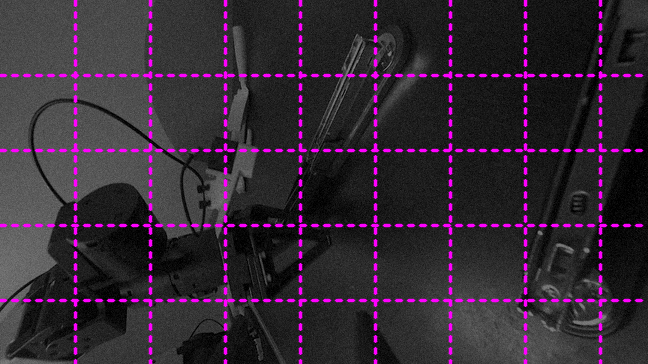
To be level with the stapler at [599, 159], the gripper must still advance 3.2 cm.
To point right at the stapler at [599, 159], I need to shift 11.6 cm right and 4.4 cm up.
